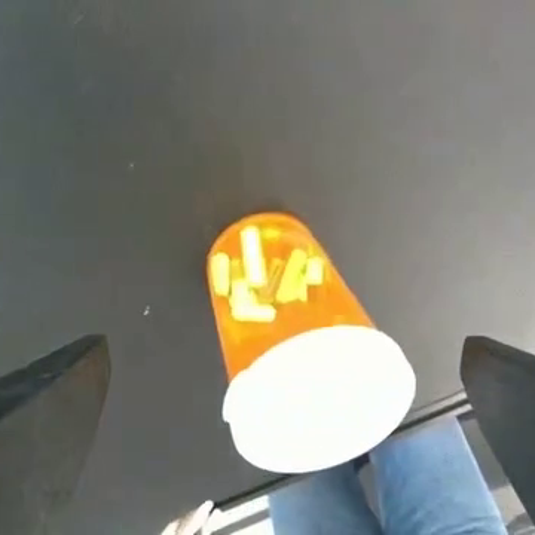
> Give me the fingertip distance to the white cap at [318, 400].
16 millimetres.
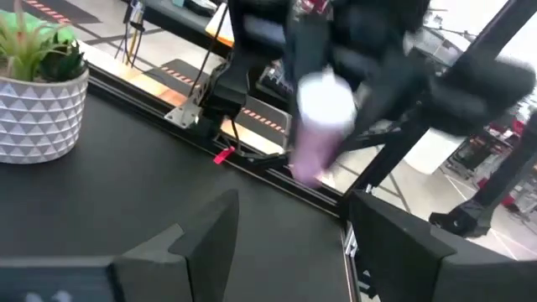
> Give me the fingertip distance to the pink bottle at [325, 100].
49 millimetres.
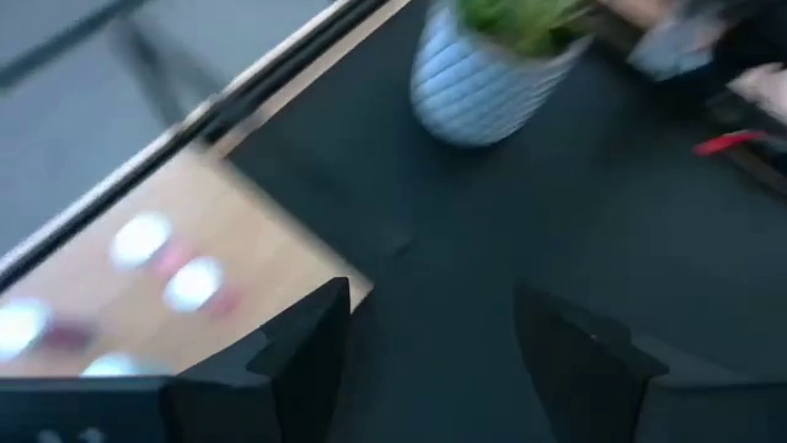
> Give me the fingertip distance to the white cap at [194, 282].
251 millimetres.
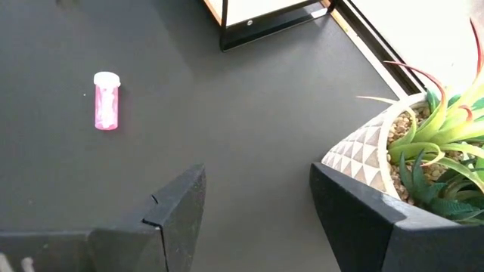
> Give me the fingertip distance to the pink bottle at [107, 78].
249 millimetres.
